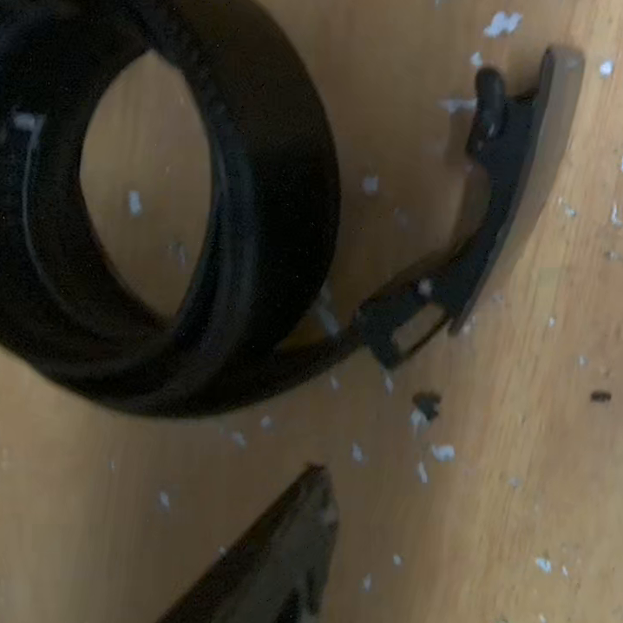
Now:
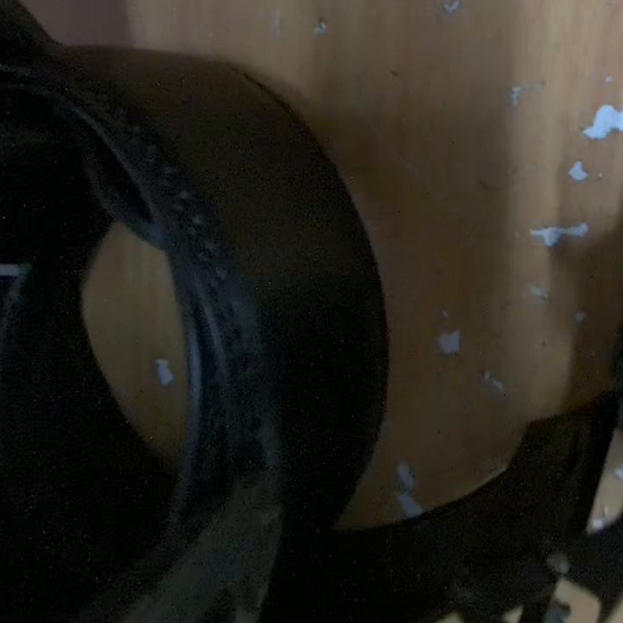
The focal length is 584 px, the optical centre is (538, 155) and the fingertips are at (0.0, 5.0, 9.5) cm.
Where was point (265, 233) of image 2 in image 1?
[251, 93]
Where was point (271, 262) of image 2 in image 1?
[256, 118]
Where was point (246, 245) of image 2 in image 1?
[240, 100]
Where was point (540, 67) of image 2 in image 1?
out of view
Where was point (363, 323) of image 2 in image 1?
[322, 180]
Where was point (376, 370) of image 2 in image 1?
[331, 218]
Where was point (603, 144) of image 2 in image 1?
[495, 40]
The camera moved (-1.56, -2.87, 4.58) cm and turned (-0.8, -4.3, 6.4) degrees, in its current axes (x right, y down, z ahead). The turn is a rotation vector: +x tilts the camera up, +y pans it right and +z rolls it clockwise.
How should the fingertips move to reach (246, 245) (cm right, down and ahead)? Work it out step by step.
Match in image 1: (240, 100)
Lens distortion: small, but non-square pixels can throw off triangulation
Depth ≈ 9.7 cm
Right of the camera = (x − centre x) × depth / focal length = (246 − 538) × 9.7 / 584 = -4.8 cm
Down from the camera = (y − centre y) × depth / focal length = (245 − 155) × 9.7 / 584 = 1.5 cm
From the fingertips = (right, down, depth) − fingertips = (-4.8, 1.5, 9.7) − (0.0, 5.0, 9.5) = (-4.8, -3.5, 0.2) cm
Between the fingers? no
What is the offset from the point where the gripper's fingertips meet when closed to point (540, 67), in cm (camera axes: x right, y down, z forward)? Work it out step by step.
Match in image 1: out of view, so can't triangulate
Depth ≈ 11.4 cm
Right of the camera = (x − centre x) × depth / focal length = (540 − 538) × 11.4 / 584 = 0.0 cm
Down from the camera = (y − centre y) × depth / focal length = (67 − 155) × 11.4 / 584 = -1.7 cm
From the fingertips = (right, down, depth) − fingertips = (0.0, -1.7, 11.4) − (0.0, 5.0, 9.5) = (0.0, -6.7, 1.9) cm
Between the fingers? no
